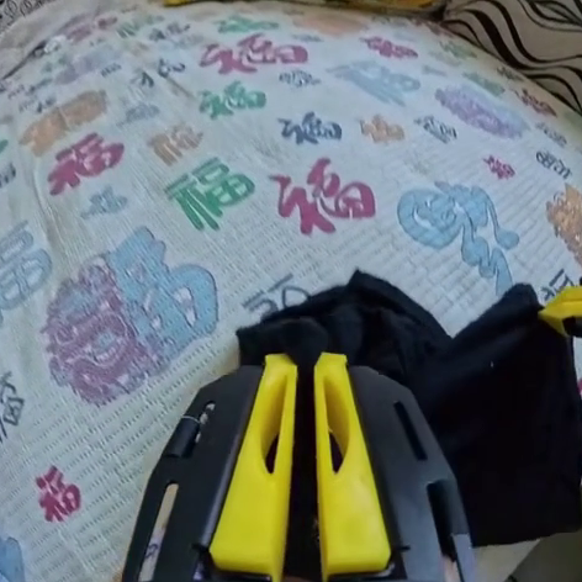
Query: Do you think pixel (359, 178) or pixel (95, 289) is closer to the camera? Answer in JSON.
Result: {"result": "pixel (95, 289)"}
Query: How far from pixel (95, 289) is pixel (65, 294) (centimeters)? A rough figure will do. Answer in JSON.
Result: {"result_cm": 4}
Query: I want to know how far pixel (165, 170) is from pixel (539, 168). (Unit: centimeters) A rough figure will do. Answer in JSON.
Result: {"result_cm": 63}
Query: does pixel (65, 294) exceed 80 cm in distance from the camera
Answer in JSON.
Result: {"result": false}
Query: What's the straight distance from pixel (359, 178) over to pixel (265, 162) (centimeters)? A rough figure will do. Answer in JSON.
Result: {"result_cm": 13}
